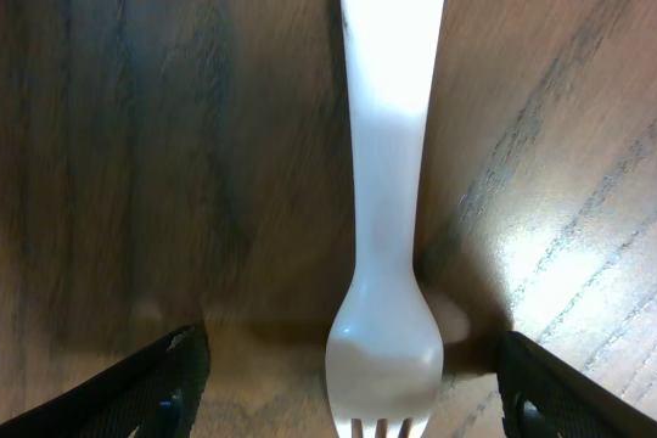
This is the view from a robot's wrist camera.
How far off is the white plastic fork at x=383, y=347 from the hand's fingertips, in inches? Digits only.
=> 0.6
